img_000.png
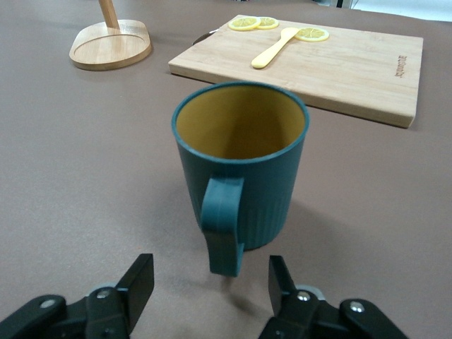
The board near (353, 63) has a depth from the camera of 14.9 inches.
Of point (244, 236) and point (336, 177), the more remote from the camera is point (336, 177).
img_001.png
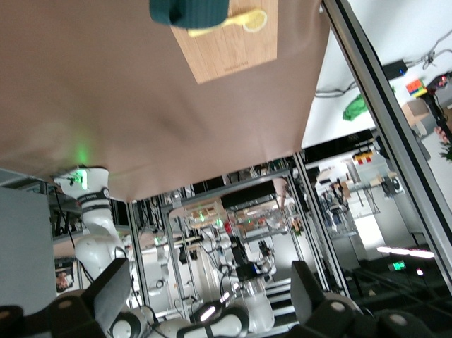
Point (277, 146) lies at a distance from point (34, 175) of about 46.6 inches.
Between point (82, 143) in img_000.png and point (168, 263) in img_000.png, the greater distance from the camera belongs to point (82, 143) in img_000.png.
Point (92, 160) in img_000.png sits 11.3 inches from the camera.
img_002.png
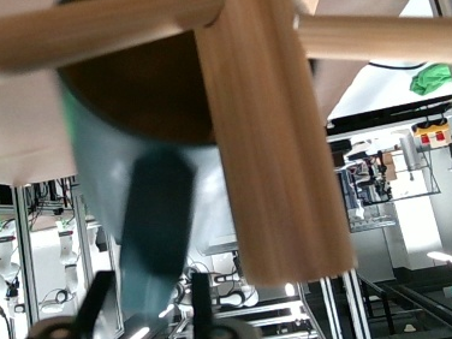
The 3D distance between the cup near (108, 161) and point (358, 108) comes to 61.7 inches.
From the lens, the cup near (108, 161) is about 4.7 inches away.
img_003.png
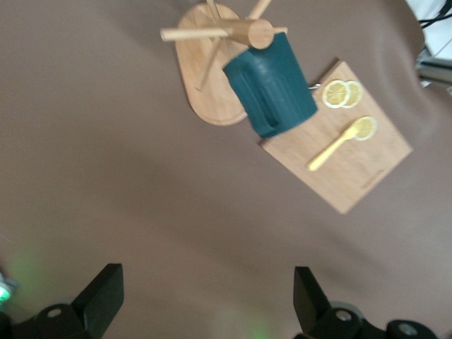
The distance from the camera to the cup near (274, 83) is 11.8 inches.
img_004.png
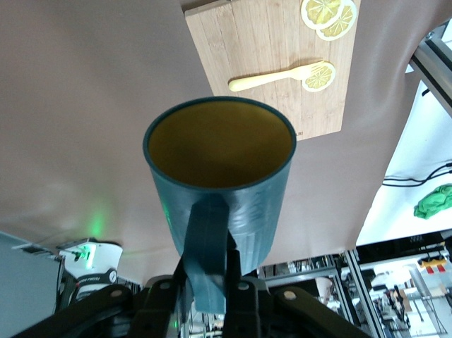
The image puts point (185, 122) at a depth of 6.9 inches.
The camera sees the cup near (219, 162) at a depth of 8.1 inches.
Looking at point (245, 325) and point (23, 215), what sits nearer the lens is point (245, 325).
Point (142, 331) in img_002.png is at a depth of 6.0 inches.
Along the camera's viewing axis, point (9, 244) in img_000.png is 8.6 inches out.
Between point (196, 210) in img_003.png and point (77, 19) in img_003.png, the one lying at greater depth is point (196, 210) in img_003.png.
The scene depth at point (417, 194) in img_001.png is 18.6 inches.
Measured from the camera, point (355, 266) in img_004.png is 56.7 inches away.
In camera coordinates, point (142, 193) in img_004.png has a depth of 29.6 inches.
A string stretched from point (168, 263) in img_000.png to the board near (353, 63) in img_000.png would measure 14.0 inches.
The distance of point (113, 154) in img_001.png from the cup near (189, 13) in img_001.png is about 38.0 inches.
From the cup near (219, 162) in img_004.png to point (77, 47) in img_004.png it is 13.3 inches.
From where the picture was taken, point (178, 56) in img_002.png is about 4.6 inches away.
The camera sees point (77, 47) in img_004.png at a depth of 15.6 inches.
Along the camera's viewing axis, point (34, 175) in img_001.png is 42.9 inches out.
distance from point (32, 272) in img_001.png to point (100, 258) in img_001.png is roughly 38.5 inches
